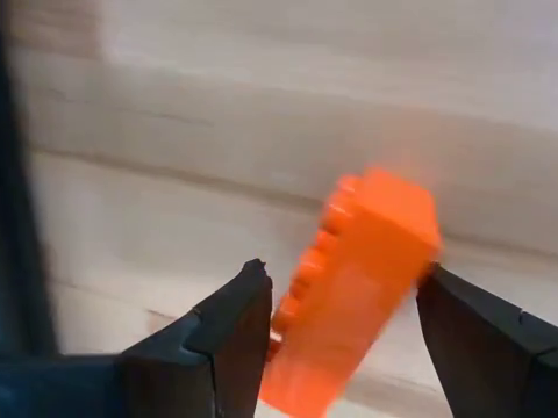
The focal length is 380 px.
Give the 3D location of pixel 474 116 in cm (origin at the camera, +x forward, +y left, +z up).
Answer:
(9.2, -5.0, 2.4)

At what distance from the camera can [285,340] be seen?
94mm

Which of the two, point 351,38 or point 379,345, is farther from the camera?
point 379,345

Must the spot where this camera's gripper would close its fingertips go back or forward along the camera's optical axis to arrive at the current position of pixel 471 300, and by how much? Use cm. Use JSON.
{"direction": "back", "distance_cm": 3.2}

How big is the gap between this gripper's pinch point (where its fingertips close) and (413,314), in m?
0.029

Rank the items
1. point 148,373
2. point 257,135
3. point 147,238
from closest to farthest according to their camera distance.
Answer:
1. point 148,373
2. point 257,135
3. point 147,238

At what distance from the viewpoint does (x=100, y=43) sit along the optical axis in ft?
0.387

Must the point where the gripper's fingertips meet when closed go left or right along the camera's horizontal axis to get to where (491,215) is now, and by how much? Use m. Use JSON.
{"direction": "right", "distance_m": 0.039}

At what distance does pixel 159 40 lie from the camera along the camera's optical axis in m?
0.112

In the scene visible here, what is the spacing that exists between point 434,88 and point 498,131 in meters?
0.020

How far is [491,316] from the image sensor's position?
0.068 meters

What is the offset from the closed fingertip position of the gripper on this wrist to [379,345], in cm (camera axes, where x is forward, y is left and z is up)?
(1.7, -1.5, -2.6)

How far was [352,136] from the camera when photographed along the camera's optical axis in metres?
0.104

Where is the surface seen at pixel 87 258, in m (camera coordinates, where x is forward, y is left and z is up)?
(0.152, 0.074, -0.019)

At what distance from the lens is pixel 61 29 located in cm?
12.0

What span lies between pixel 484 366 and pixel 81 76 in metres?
0.136

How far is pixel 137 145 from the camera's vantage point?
0.127 meters

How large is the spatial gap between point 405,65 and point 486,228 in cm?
5.0

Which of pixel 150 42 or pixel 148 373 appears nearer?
pixel 148 373

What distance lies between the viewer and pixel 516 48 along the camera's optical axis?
0.277 feet

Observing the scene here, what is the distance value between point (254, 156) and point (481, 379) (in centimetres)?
8.2

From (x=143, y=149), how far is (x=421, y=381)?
0.122m

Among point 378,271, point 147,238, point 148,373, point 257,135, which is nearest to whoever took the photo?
point 148,373

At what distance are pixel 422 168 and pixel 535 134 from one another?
29 millimetres

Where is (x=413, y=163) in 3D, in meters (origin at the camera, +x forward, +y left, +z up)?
(0.101, -0.037, 0.013)

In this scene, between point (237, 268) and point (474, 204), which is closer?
point (474, 204)

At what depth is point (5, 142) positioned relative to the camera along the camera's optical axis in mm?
133
